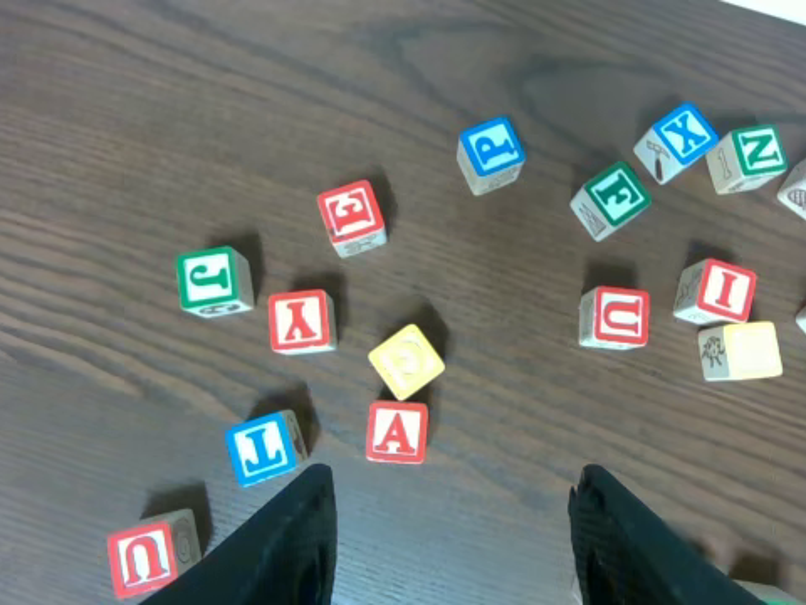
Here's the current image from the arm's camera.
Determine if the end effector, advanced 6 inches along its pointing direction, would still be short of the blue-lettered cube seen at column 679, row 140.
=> Yes
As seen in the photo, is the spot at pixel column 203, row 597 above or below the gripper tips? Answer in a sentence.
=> In the photo, the spot at pixel column 203, row 597 is below the gripper tips.
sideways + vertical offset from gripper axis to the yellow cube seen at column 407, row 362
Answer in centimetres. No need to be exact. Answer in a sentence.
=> The sideways and vertical offset from the gripper's axis to the yellow cube seen at column 407, row 362 is 2 centimetres to the left and 8 centimetres down.
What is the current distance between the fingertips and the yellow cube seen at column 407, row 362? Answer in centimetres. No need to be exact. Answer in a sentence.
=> The gap from the gripper tips to the yellow cube seen at column 407, row 362 is around 19 centimetres.
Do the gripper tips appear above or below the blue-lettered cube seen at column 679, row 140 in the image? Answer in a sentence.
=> In the image, the gripper tips are below the blue-lettered cube seen at column 679, row 140.
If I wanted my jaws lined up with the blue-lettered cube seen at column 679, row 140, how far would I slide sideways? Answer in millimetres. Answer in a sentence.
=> In the left-right direction, the blue-lettered cube seen at column 679, row 140 is displaced from the claw by 132 millimetres to the right.
